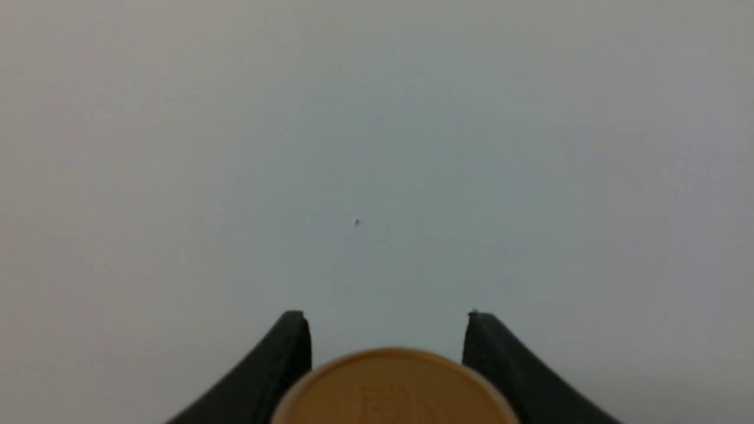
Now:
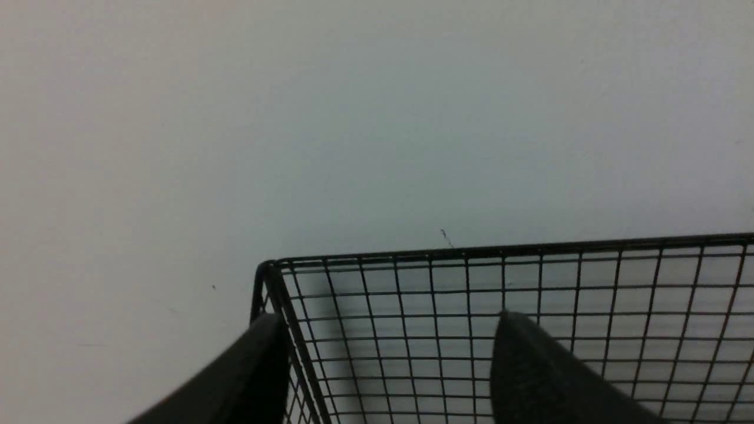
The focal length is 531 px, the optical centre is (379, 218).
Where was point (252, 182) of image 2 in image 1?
hidden
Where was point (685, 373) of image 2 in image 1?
out of view
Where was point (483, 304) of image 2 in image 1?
out of view
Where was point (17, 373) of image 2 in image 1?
out of view
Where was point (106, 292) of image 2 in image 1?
out of view
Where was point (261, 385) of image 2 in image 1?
on the gripper
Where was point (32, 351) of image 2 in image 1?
out of view
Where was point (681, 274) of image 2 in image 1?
out of view
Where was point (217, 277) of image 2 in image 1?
out of view
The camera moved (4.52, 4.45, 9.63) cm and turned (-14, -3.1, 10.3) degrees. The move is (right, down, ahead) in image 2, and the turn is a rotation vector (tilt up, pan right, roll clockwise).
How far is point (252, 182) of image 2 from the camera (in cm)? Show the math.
Match in image 1: hidden, so can't triangulate
Depth ≈ 35.4 cm
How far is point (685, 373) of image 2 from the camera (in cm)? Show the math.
Match in image 1: out of view, so can't triangulate
Depth ≈ 37.8 cm
